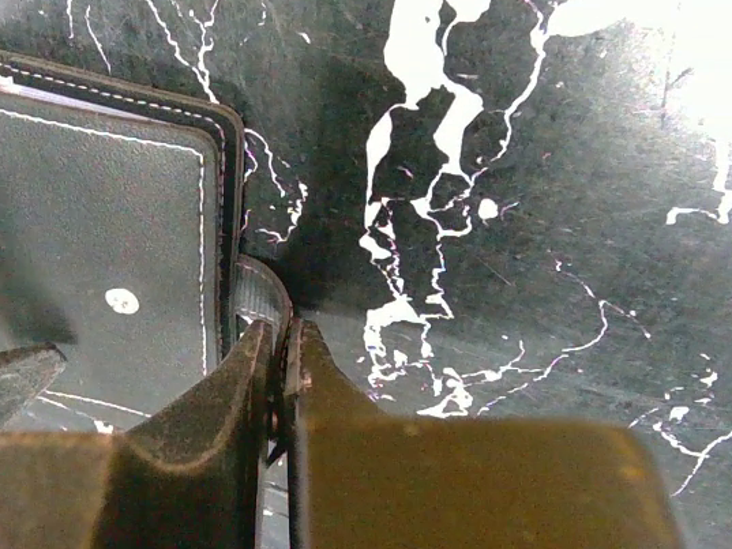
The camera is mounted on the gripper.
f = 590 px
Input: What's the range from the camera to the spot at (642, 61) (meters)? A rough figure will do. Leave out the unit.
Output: 0.10
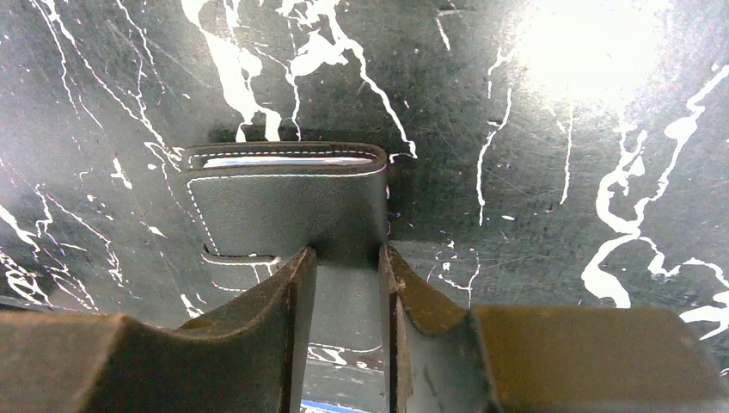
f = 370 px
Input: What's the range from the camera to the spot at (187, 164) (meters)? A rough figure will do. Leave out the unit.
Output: 0.14
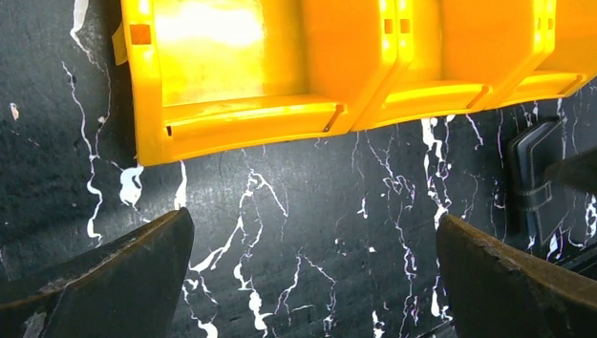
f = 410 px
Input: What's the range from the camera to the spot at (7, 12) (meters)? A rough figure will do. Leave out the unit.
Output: 0.19
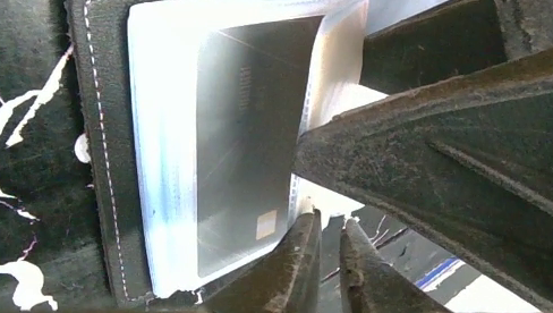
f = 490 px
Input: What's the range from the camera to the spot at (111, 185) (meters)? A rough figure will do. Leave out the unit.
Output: 0.14
